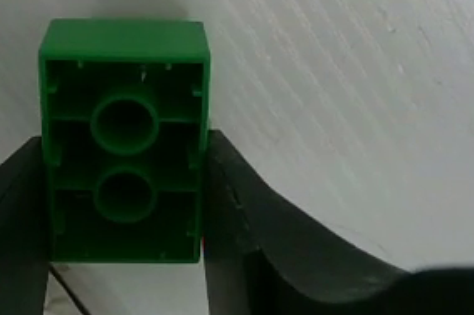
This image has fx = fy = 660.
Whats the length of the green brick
roughly 50 mm
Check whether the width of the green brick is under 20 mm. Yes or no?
no
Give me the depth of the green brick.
roughly 130 mm
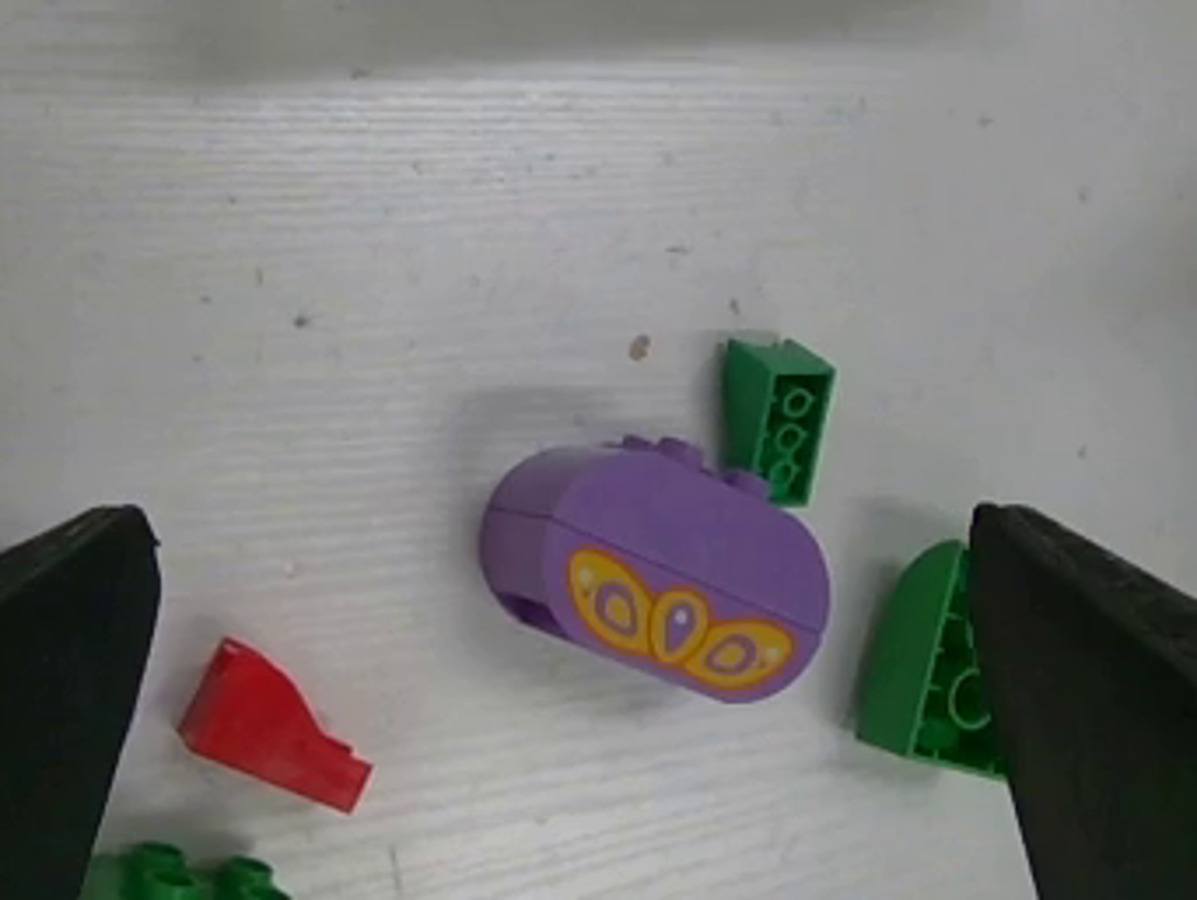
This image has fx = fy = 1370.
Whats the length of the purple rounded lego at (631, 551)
roughly 69 mm
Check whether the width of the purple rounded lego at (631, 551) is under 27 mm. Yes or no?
no
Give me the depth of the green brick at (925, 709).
roughly 298 mm
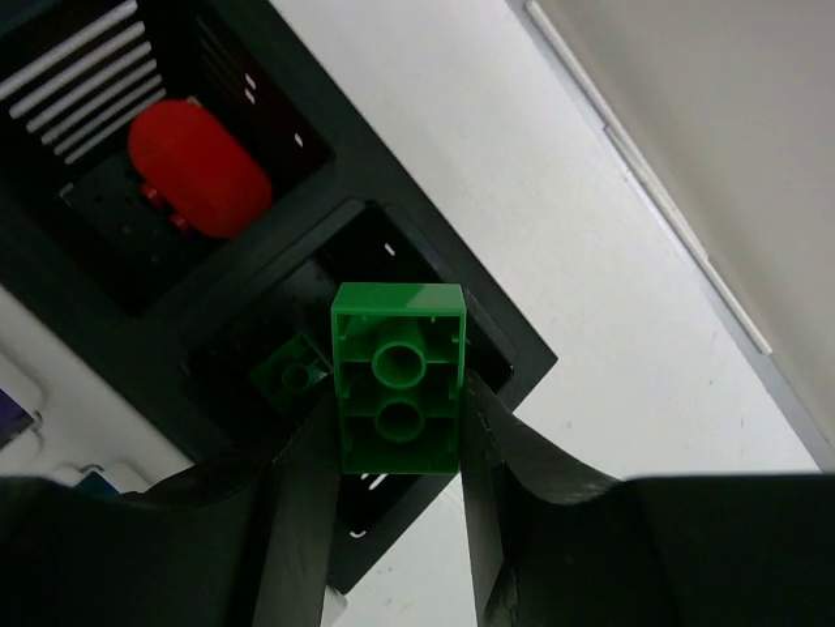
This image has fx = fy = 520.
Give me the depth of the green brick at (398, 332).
roughly 130 mm
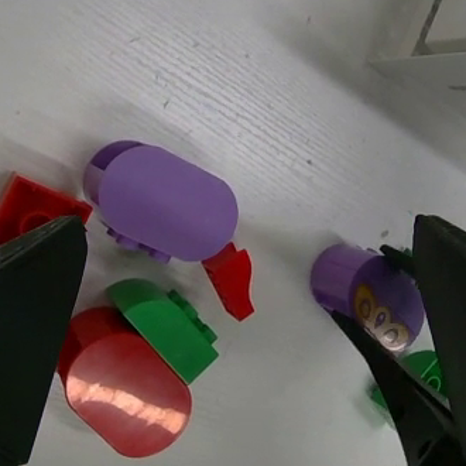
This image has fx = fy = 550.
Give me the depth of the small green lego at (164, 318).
roughly 232 mm
